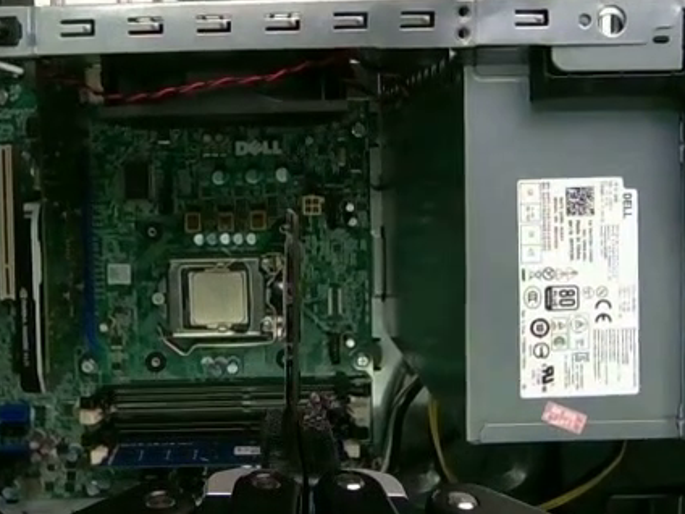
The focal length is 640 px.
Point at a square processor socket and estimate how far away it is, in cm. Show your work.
Position in the image: (215, 299)
Edges: (170, 299), (262, 299)
Size in pixels = 262 - 170 = 92 px
Actual size: about 5.2 cm
Distance = focal length * actual size / size in pixels = 640 * 5.2 / 92 = 36.2 cm
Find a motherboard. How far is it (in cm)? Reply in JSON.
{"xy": [118, 280], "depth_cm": 36.6}
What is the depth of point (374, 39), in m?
0.208
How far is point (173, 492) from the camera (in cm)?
10.9
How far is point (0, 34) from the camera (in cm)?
20.6
